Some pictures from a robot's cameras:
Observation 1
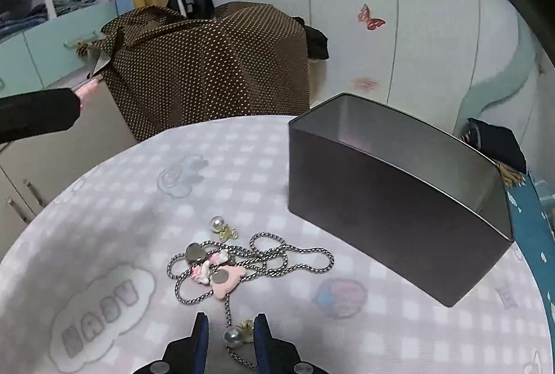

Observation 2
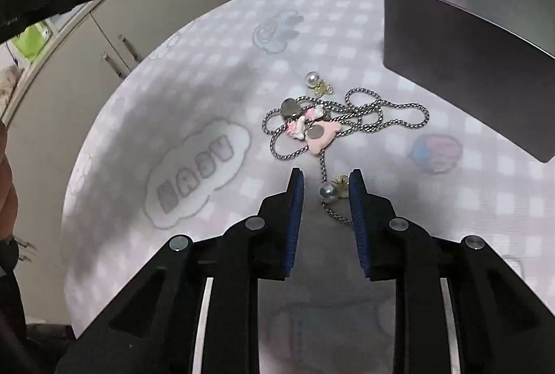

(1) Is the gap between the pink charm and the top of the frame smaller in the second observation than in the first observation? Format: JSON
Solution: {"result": "yes"}
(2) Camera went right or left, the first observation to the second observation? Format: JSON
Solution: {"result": "left"}
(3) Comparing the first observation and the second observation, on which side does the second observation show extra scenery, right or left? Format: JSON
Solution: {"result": "left"}
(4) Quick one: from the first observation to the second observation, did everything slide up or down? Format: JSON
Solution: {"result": "up"}
